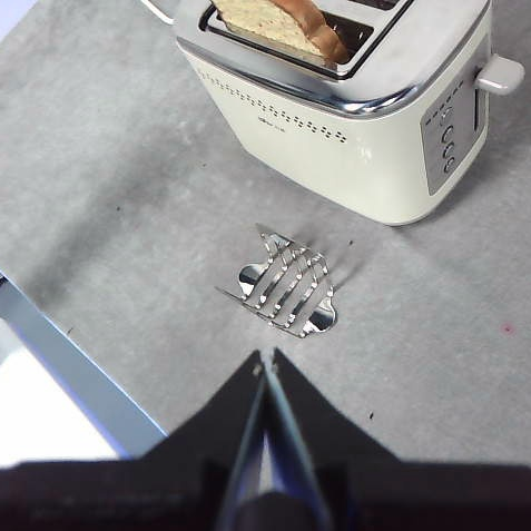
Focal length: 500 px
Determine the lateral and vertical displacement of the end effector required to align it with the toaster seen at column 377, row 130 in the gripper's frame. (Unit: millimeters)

Right: 75 mm, up: 34 mm

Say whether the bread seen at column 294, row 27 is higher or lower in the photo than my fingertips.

Higher

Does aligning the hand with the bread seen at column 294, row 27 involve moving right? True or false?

True

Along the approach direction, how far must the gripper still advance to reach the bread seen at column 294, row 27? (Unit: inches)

11.1 in

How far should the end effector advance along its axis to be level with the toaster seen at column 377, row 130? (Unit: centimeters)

24.6 cm

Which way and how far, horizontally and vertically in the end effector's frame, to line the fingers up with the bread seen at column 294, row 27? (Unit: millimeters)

Right: 19 mm, up: 100 mm

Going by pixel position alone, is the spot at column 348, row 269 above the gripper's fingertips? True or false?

True

